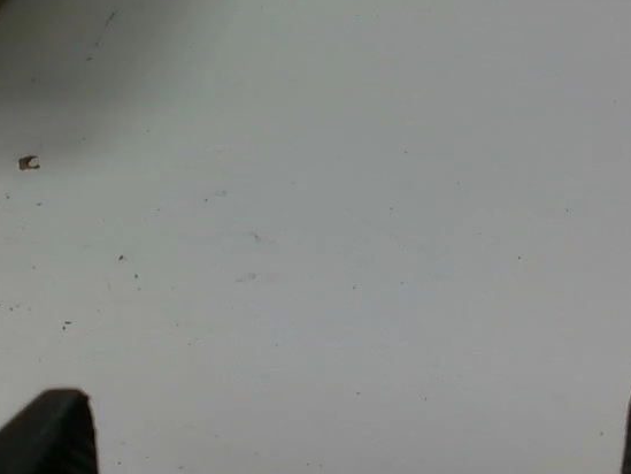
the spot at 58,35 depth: 509 mm
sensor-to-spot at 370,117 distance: 453 mm
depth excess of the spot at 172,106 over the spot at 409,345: 115 mm
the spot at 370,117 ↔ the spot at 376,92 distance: 23 mm
